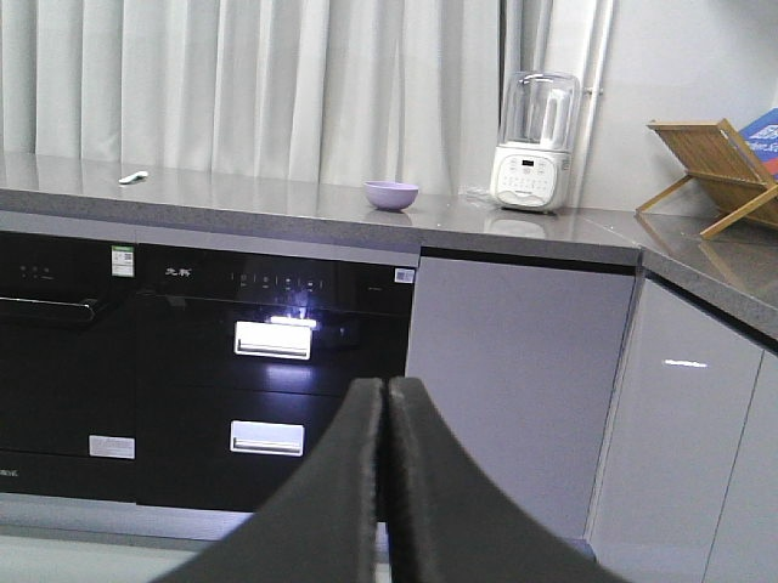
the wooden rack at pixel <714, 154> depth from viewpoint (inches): 59.8
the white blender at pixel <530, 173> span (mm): 362
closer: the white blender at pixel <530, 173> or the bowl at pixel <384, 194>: bowl
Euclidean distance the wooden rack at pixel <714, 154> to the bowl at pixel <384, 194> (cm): 84.2
